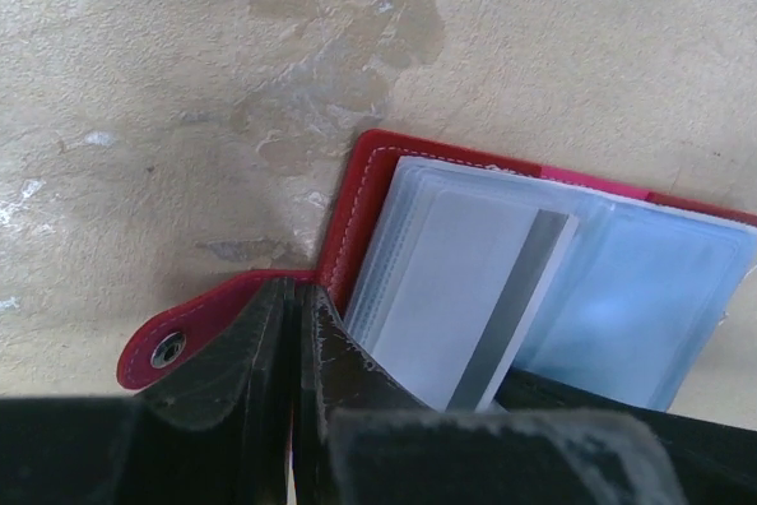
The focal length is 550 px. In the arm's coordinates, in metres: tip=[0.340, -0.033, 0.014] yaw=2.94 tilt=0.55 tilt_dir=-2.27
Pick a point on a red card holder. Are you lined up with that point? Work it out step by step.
Red card holder: at (195, 320)
Going straight down, the gripper lands at: (292, 284)
Gap right in the image ~ -0.027 m
Gap up in the image ~ -0.006 m
Image right, in the arm's axes = (cos(yaw), sin(yaw)) = (cos(2.94), sin(2.94)) = (-0.980, 0.200)
Image up, in the arm's axes = (-sin(yaw), cos(yaw)) = (-0.200, -0.980)
Move = gap right * image right + gap up * image up = -0.027 * (-0.980, 0.200) + (-0.006) * (-0.200, -0.980) = (0.028, 0.000) m
New position = tip + move = (0.340, -0.033) + (0.028, 0.000) = (0.368, -0.033) m
Length of the move = sqrt(0.028**2 + 0.000**2) = 0.028 m
Lined up (within 0.02 m)? 0.028 >= 0.02, so no
